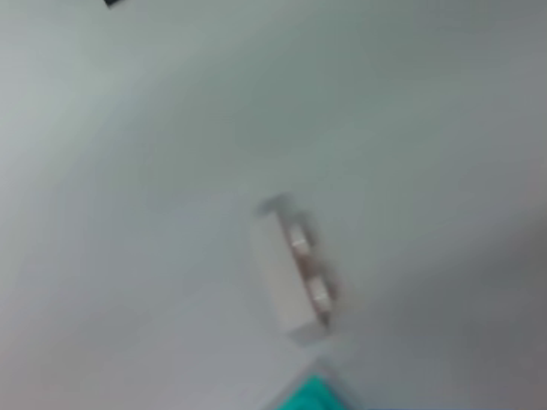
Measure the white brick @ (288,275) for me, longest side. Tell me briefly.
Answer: The longest side of the white brick @ (288,275) is approximately 4.2 cm.
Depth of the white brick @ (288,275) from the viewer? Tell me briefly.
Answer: In camera coordinates, the white brick @ (288,275) has a depth of 24.4 cm.
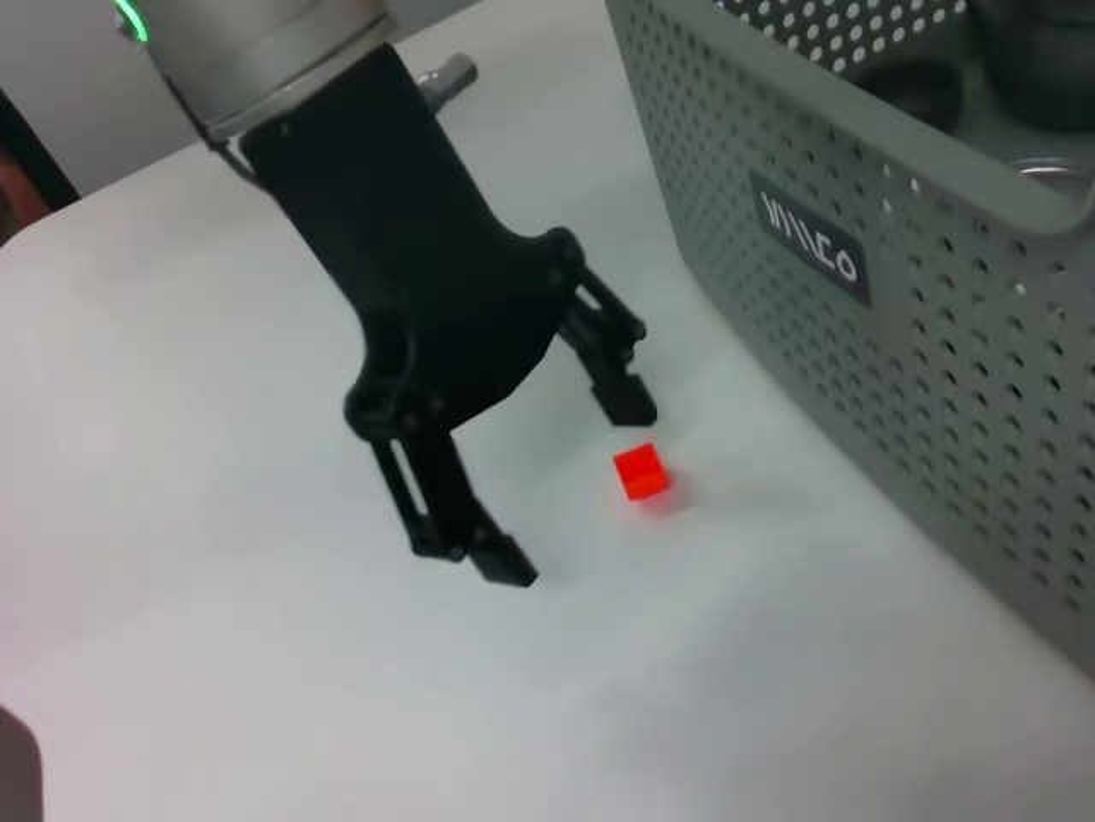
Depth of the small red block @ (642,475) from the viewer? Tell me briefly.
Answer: In camera coordinates, the small red block @ (642,475) has a depth of 36.9 cm.
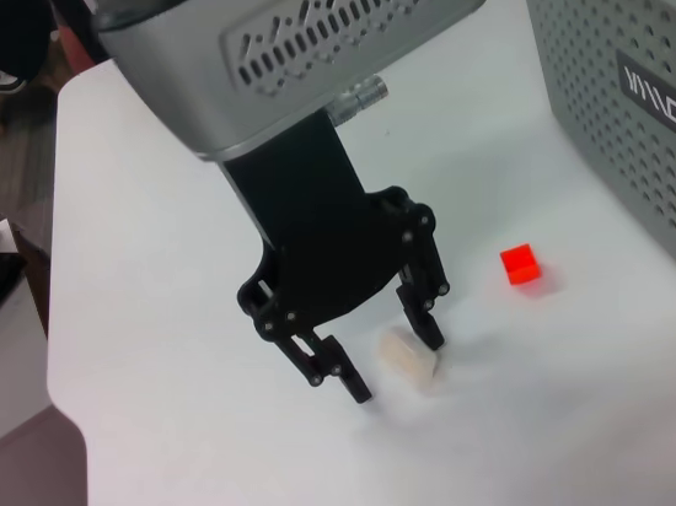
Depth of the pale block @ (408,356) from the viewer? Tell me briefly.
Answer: In camera coordinates, the pale block @ (408,356) has a depth of 36.6 cm.
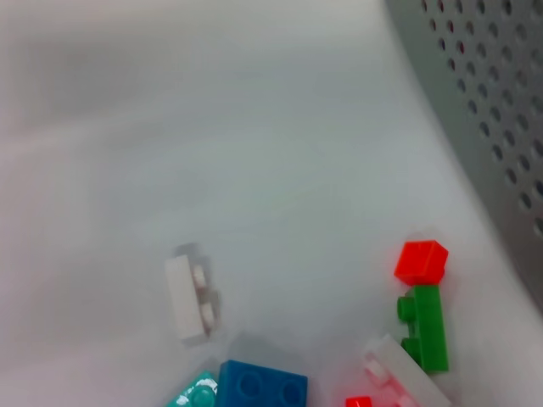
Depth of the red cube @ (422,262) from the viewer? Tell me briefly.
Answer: In camera coordinates, the red cube @ (422,262) has a depth of 20.1 cm.
